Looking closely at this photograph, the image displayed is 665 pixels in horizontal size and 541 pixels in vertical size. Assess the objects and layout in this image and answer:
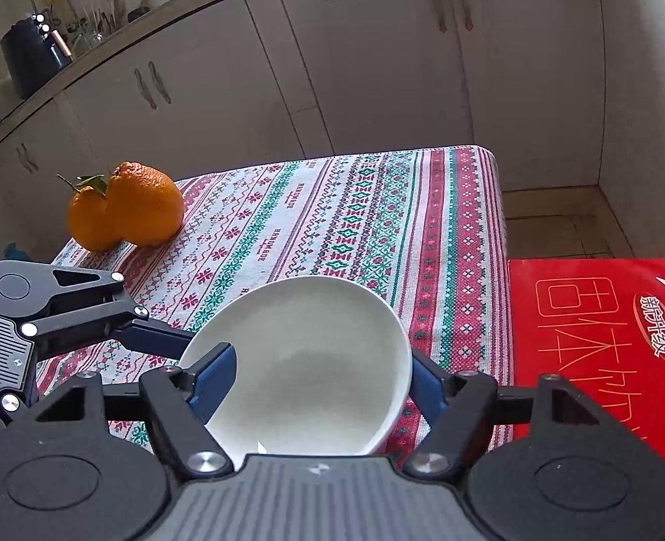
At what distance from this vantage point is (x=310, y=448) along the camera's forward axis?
0.495 feet

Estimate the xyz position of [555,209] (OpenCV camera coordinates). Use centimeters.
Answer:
(65.2, -17.5, 95.7)

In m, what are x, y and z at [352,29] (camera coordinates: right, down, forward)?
(0.050, -0.555, 0.748)

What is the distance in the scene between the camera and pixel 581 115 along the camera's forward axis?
2.459 ft

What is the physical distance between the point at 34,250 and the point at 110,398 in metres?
2.06

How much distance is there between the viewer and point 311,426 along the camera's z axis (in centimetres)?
15.7

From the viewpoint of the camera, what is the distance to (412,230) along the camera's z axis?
280 mm

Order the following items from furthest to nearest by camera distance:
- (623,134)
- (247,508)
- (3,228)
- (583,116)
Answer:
(3,228) → (583,116) → (623,134) → (247,508)

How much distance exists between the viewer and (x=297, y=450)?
5.95 inches

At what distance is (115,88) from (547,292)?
48.11 inches

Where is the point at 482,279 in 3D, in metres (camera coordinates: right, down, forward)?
(0.095, 0.006, 0.227)

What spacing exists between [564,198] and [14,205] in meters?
2.33

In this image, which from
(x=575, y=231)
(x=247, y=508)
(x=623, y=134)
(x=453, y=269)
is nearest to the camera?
(x=247, y=508)

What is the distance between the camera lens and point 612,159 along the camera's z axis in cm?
75.0

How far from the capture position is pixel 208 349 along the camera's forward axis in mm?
166

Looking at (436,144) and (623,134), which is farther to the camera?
(436,144)

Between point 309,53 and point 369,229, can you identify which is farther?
point 309,53

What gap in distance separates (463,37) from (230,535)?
927 mm

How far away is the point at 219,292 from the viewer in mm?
292

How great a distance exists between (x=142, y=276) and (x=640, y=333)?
413 mm

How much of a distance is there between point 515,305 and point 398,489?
200 mm

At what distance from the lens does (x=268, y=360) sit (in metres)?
0.17

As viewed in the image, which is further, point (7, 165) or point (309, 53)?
point (7, 165)
